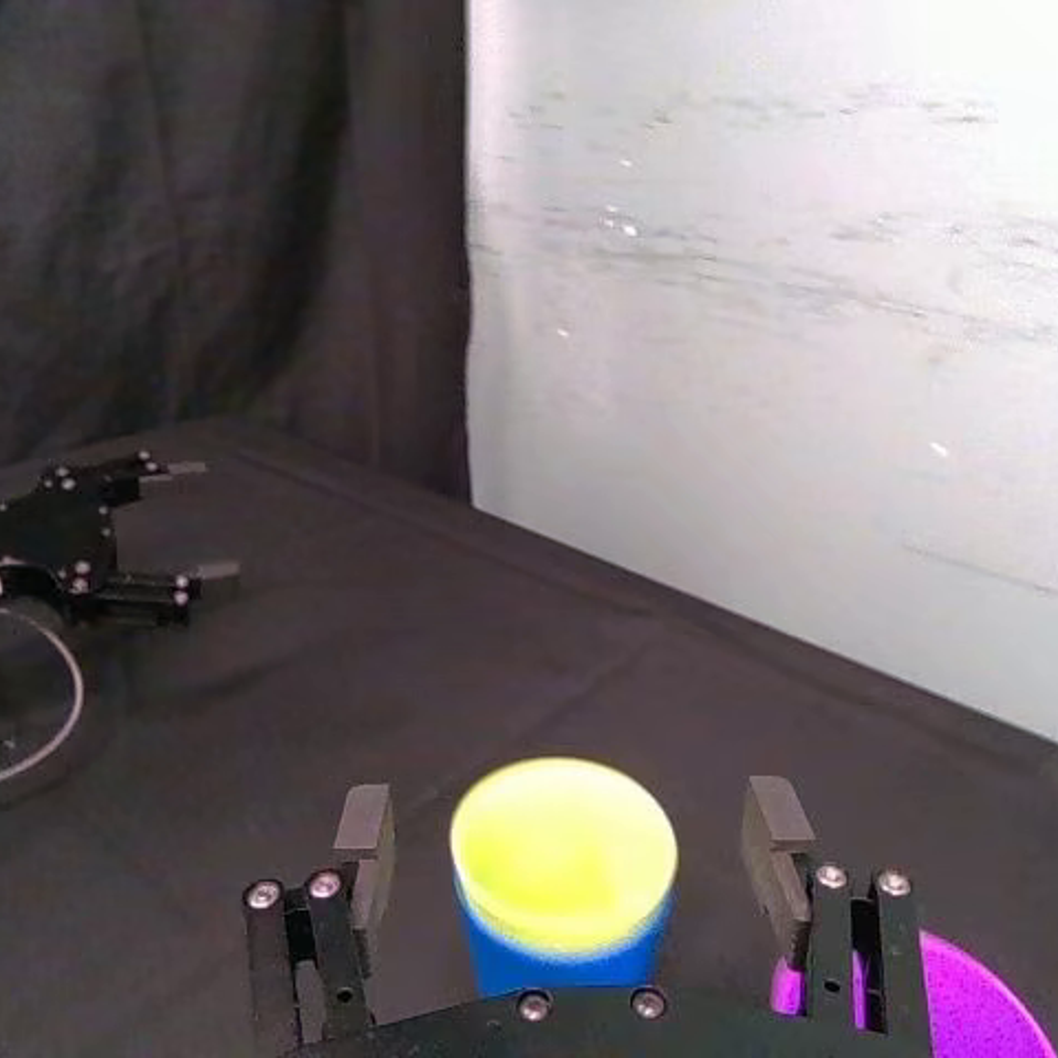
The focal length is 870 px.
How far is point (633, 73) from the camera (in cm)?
76.1
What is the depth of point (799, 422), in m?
0.752
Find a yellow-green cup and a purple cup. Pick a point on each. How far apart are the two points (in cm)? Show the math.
Yellow-green cup: at (560, 847), depth ≈ 25.7 cm
Purple cup: at (953, 1008), depth ≈ 22.8 cm
Difference in the image plane ≈ 10.8 cm
Depth difference = 25.7 − 22.8 = 2.9 cm
Total distance = √(difference in the image plane² + depth difference²) = √(10.8² + 2.9²) = 11.2 cm
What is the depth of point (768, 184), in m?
0.706
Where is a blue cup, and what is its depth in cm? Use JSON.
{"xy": [547, 966], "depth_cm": 22.7}
